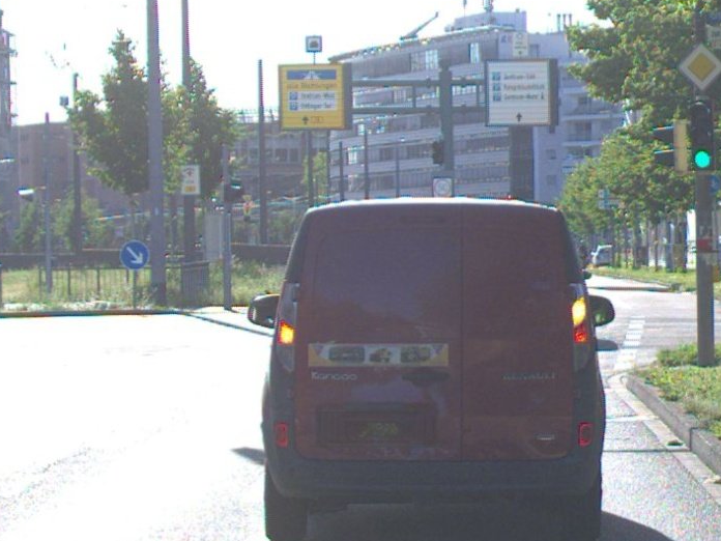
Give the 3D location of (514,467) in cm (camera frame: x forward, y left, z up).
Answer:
(1732, -75, -96)

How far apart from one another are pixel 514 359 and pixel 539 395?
22 centimetres

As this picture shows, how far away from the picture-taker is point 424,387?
56.8 feet

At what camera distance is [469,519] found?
17480 mm

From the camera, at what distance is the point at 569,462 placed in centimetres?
1737

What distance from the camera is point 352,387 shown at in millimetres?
17368

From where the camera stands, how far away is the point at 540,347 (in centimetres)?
1735

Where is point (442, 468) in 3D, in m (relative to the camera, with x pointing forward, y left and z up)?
(17.30, -0.40, -0.96)

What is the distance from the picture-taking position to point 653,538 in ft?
64.8

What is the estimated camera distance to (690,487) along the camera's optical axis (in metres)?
24.0

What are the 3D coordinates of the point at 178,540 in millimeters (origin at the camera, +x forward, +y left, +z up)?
(19412, 989, -1458)

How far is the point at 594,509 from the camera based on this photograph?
1734 centimetres

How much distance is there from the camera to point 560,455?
17337mm
